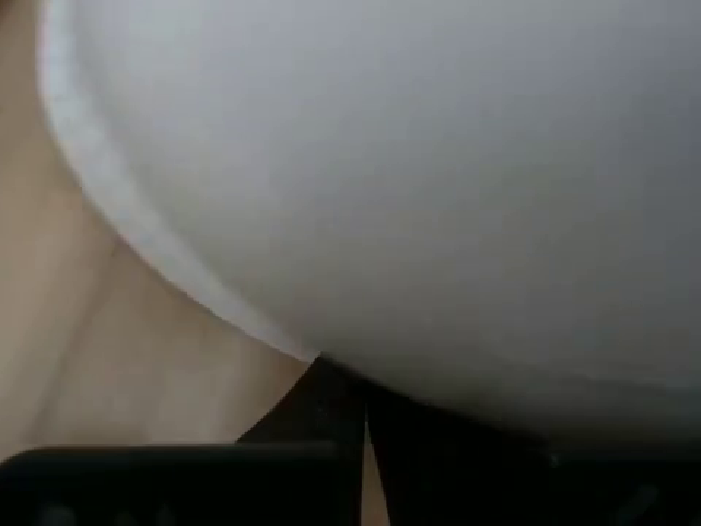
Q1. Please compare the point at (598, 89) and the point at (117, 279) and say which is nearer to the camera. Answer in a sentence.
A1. Between the point at (598, 89) and the point at (117, 279), the one more in the foreground is the point at (117, 279).

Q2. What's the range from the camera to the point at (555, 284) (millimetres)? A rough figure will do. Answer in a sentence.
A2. In camera coordinates, the point at (555, 284) has a depth of 114 millimeters.

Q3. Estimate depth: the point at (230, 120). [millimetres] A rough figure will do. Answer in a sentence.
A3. The camera depth at the point at (230, 120) is 116 millimeters.

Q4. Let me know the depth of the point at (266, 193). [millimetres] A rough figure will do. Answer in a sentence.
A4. In camera coordinates, the point at (266, 193) has a depth of 114 millimeters.

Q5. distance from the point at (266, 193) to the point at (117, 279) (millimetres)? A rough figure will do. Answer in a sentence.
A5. The distance from the point at (266, 193) to the point at (117, 279) is 39 millimeters.

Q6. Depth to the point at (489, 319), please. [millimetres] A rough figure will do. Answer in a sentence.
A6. The point at (489, 319) lies at roughly 112 millimeters from the camera.

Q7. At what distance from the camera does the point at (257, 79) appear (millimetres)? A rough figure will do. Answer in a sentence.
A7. The point at (257, 79) sits 119 millimeters from the camera.

